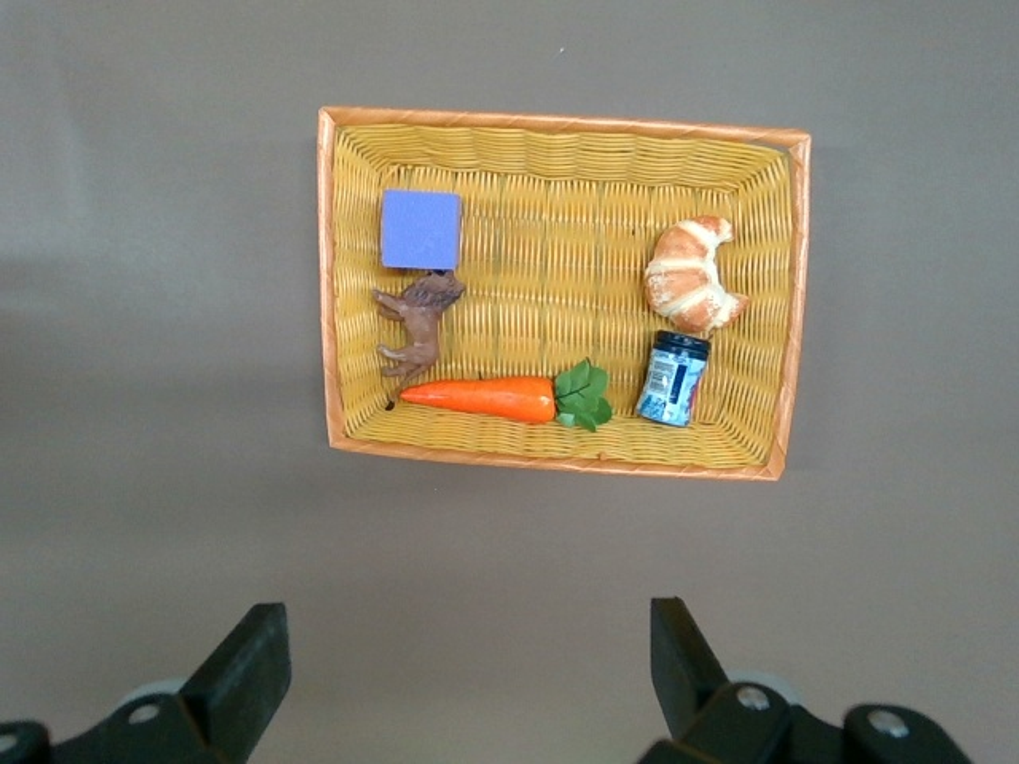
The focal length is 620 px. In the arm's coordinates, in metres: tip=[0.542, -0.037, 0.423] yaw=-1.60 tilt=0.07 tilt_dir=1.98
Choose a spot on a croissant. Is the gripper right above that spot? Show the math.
Croissant: at (685, 293)
Spot straight below the gripper: (526, 386)
Error right in the picture ≈ 0.134 m
Error up in the picture ≈ 0.081 m
Picture right, in the arm's axes = (cos(yaw), sin(yaw)) = (cos(-1.60), sin(-1.60)) = (-0.029, -1.000)
Picture up, in the arm's axes = (-sin(yaw), cos(yaw)) = (1.000, -0.029)
Move = error right * picture right + error up * picture up = 0.134 * (-0.029, -1.000) + 0.081 * (1.000, -0.029) = (0.077, -0.136) m
Goal = tip + move = (0.542, -0.037) + (0.077, -0.136) = (0.619, -0.173) m
Distance to move = sqrt(0.077^2 + (-0.136)^2) = 0.156 m
Lined up (within 0.02 m)? 0.156 >= 0.02, so no
